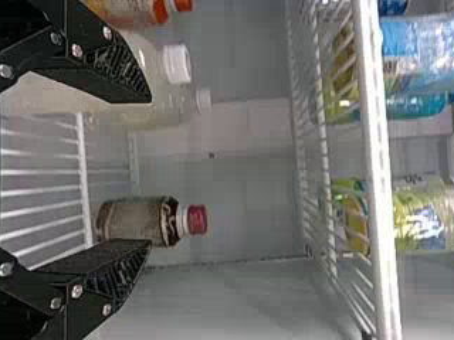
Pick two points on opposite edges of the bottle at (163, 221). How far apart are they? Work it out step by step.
Physical size ≈ 12.9 cm
Edge pixels: (97, 221), (207, 221)
Apparent size = 207 - 97 = 110 px
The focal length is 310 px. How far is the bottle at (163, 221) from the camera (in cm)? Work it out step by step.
Depth = focal length * physical size / apparent size = 310 * 12.9 / 110 = 36.4 cm
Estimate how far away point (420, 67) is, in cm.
24.2
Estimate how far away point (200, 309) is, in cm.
35.2
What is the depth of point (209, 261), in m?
0.54
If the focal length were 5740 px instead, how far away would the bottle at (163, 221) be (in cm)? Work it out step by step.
Depth = focal length * physical size / apparent size = 5740 * 12.9 / 110 = 673.1 cm
